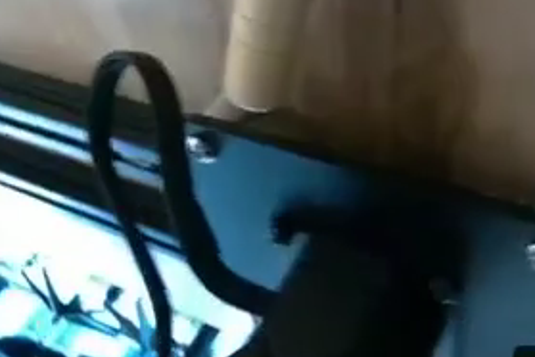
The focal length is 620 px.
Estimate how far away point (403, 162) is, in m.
0.19
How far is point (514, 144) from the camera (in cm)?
15.9
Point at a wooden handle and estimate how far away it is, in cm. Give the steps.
Pixel: (286, 18)
Endpoints: (232, 8), (301, 25)
Apparent size = √((301 − 232)² + (25 − 8)²) = 71 px
Real size ≈ 1.6 cm
Depth = focal length × real size / apparent size = 620 × 1.6 / 71 = 14.0 cm
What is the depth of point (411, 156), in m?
0.18
